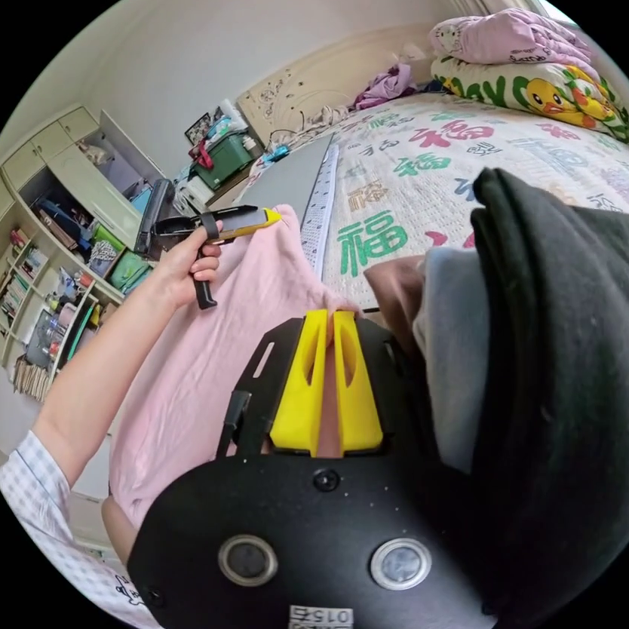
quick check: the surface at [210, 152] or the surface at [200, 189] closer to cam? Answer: The surface at [210, 152].
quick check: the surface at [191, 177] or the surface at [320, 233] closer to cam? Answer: The surface at [320, 233].
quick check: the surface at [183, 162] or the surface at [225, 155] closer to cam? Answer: The surface at [225, 155].
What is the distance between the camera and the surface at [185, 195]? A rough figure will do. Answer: About 5 feet.
